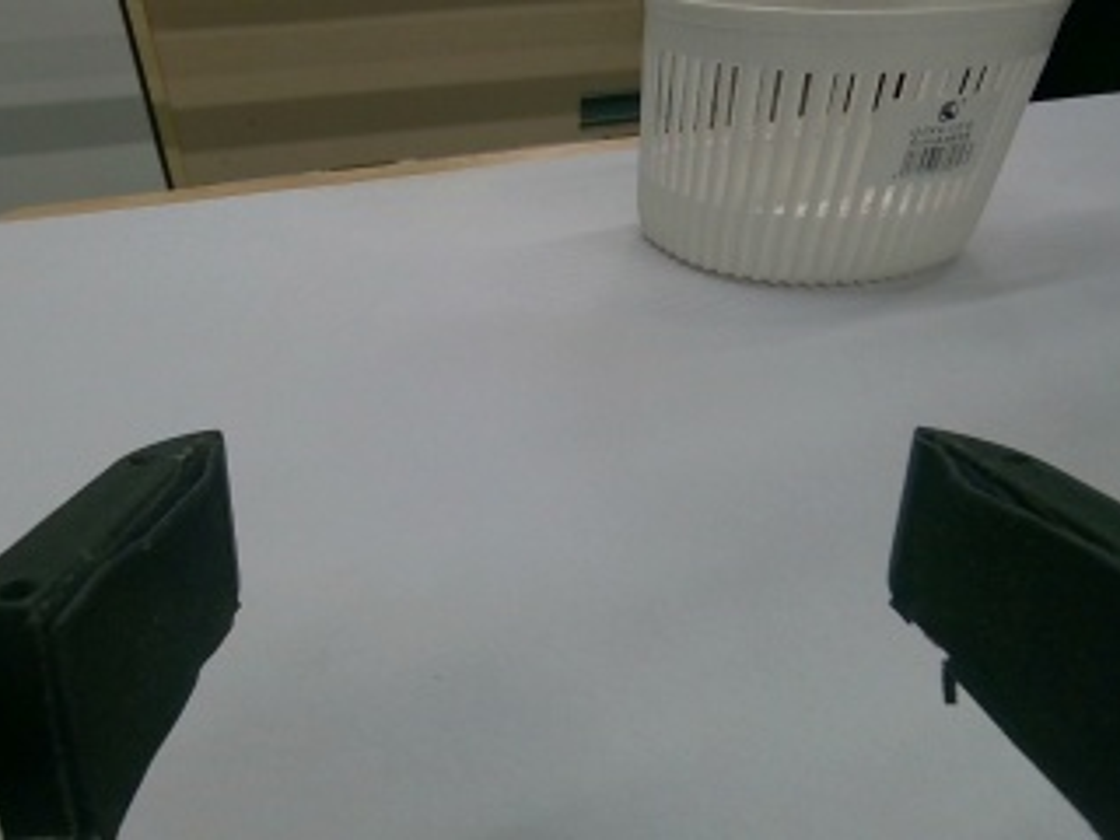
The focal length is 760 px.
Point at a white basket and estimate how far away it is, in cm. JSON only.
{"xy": [834, 148], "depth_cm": 27.1}
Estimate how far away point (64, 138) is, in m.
1.232
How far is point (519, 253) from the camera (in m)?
0.344
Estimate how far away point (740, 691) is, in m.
0.155
